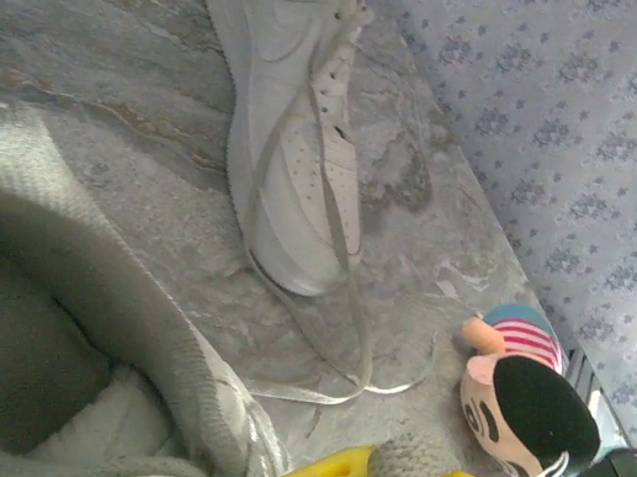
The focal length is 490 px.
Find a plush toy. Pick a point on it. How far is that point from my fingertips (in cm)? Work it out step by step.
Where the fingertips would meet: at (367, 473), depth ≈ 9.3 cm
Plush toy: at (529, 419), depth ≈ 35.9 cm
Forward = object depth − fingertip depth = 35.9 − 9.3 = 26.6 cm
Right of the fingertips ≈ 12.4 cm
Down from the fingertips ≈ 6.0 cm
Total distance = √(forward² + right² + down²) = √(26.6² + 12.4² + 6.0²) = 30.0 cm
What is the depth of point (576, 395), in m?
0.381
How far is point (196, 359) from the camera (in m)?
0.135
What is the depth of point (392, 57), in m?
0.594
